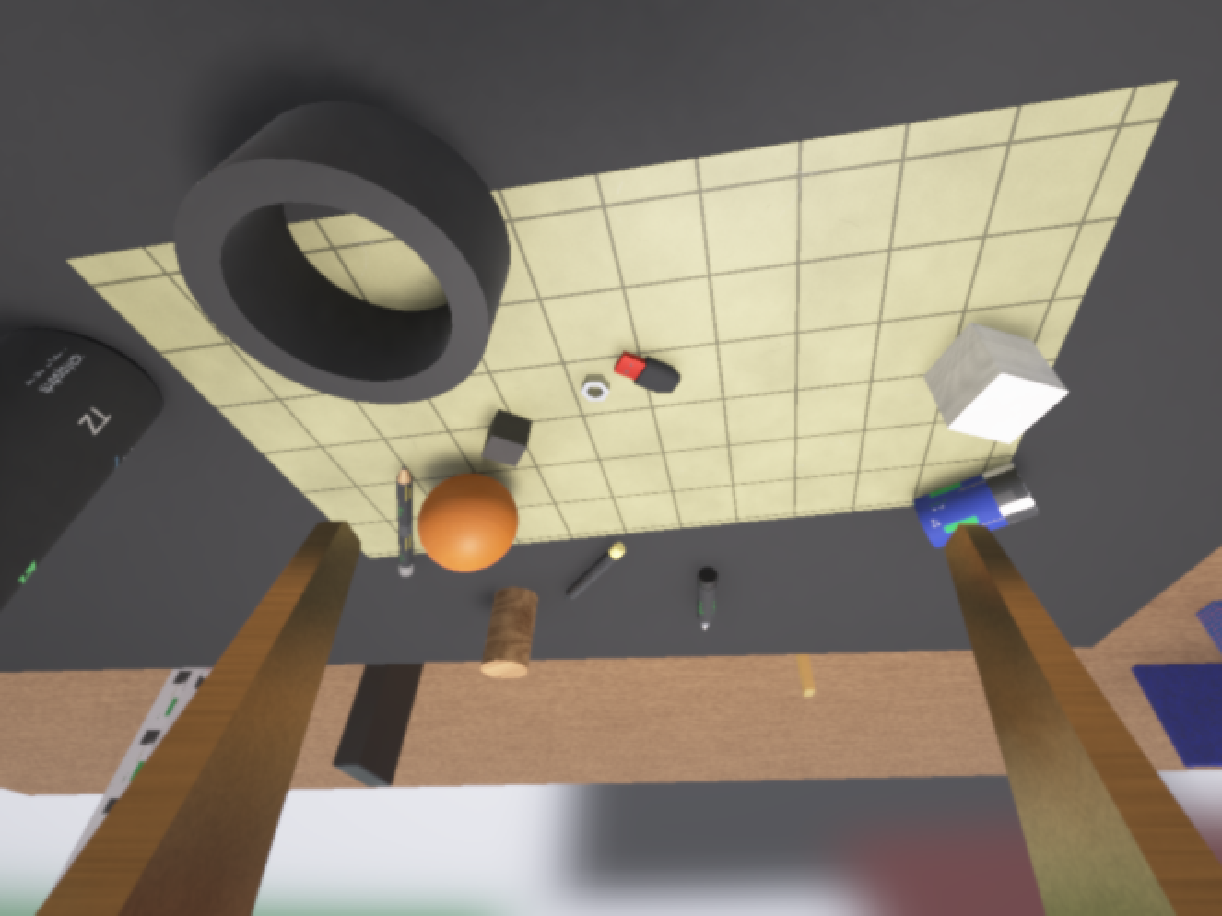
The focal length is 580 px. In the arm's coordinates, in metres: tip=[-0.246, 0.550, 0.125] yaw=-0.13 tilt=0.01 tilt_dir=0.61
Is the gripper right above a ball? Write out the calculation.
Ball: at (467, 522)
Going straight down, the gripper lands at: (653, 155)
Offset right in the picture ≈ -0.100 m
Offset up in the picture ≈ -0.181 m
Picture right, in the arm's axes = (cos(yaw), sin(yaw)) = (cos(-0.13), sin(-0.13)) = (0.992, -0.130)
Picture up, in the arm's axes = (-sin(yaw), cos(yaw)) = (0.130, 0.992)
Move = offset right × picture right + offset up × picture up = -0.100 × (0.992, -0.130) + (-0.181) × (0.130, 0.992) = (-0.123, -0.167) m
Target = tip + move = (-0.246, 0.550) + (-0.123, -0.167) = (-0.369, 0.383) m
Distance to move = √((-0.123)² + (-0.167)²) = 0.207 m
Lined up (within 0.02 m)? 0.207 ≥ 0.02, so no
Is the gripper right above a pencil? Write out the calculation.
Pencil: at (404, 520)
Going straight down, the gripper lands at: (653, 155)
Offset right in the picture ≈ -0.160 m
Offset up in the picture ≈ -0.231 m
Picture right, in the arm's axes = (cos(yaw), sin(yaw)) = (cos(-0.13), sin(-0.13)) = (0.992, -0.130)
Picture up, in the arm's axes = (-sin(yaw), cos(yaw)) = (0.130, 0.992)
Move = offset right × picture right + offset up × picture up = -0.160 × (0.992, -0.130) + (-0.231) × (0.130, 0.992) = (-0.189, -0.208) m
Target = tip + move = (-0.246, 0.550) + (-0.189, -0.208) = (-0.435, 0.342) m
Distance to move = √((-0.189)² + (-0.208)²) = 0.281 m
Lined up (within 0.02 m)? 0.281 ≥ 0.02, so no
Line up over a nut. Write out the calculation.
Nut: at (598, 382)
Going straight down, the gripper lands at: (653, 155)
Offset right in the picture ≈ -0.028 m
Offset up in the picture ≈ -0.111 m
Picture right, in the arm's axes = (cos(yaw), sin(yaw)) = (cos(-0.13), sin(-0.13)) = (0.992, -0.130)
Picture up, in the arm's axes = (-sin(yaw), cos(yaw)) = (0.130, 0.992)
Move = offset right × picture right + offset up × picture up = -0.028 × (0.992, -0.130) + (-0.111) × (0.130, 0.992) = (-0.042, -0.106) m
Target = tip + move = (-0.246, 0.550) + (-0.042, -0.106) = (-0.288, 0.444) m
Distance to move = √((-0.042)² + (-0.106)²) = 0.114 m
Lined up before the move (within 0.02 m)? 0.114 ≥ 0.02, so no
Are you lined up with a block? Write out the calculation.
Block: at (507, 437)
Going straight down, the gripper lands at: (653, 155)
Offset right in the picture ≈ -0.076 m
Offset up in the picture ≈ -0.140 m
Picture right, in the arm's axes = (cos(yaw), sin(yaw)) = (cos(-0.13), sin(-0.13)) = (0.992, -0.130)
Picture up, in the arm's axes = (-sin(yaw), cos(yaw)) = (0.130, 0.992)
Move = offset right × picture right + offset up × picture up = -0.076 × (0.992, -0.130) + (-0.140) × (0.130, 0.992) = (-0.094, -0.129) m
Target = tip + move = (-0.246, 0.550) + (-0.094, -0.129) = (-0.340, 0.421) m
Distance to move = √((-0.094)² + (-0.129)²) = 0.160 m
Lined up (within 0.02 m)? 0.160 ≥ 0.02, so no
